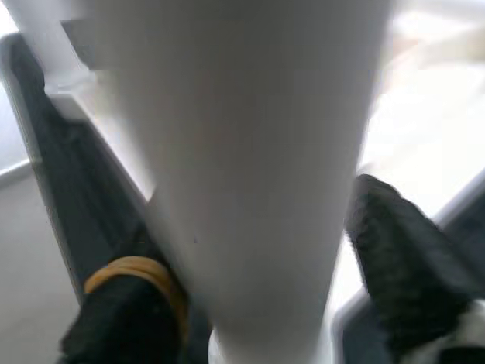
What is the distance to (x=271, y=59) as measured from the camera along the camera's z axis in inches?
2.02

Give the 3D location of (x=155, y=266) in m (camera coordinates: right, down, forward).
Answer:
(-0.018, 0.017, 0.064)

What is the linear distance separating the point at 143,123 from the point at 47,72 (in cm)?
30.2

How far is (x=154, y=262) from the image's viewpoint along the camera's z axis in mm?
64

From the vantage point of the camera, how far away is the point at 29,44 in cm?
27.8

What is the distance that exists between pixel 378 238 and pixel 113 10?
0.230 ft

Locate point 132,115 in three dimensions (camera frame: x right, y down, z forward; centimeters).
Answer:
(-2.3, -1.4, 6.5)

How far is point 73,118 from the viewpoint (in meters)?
0.316

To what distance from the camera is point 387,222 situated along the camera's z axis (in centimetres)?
7.0

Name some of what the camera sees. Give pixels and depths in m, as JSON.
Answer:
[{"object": "white leg", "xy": [244, 151], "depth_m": 0.060}]

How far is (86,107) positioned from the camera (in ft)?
0.998

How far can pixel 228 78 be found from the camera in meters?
0.053

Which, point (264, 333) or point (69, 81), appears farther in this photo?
point (69, 81)

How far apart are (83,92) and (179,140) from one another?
0.302m

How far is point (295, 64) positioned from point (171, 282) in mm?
48

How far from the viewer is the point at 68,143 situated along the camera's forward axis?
311 millimetres

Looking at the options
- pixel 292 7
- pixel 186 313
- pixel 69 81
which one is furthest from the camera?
pixel 69 81
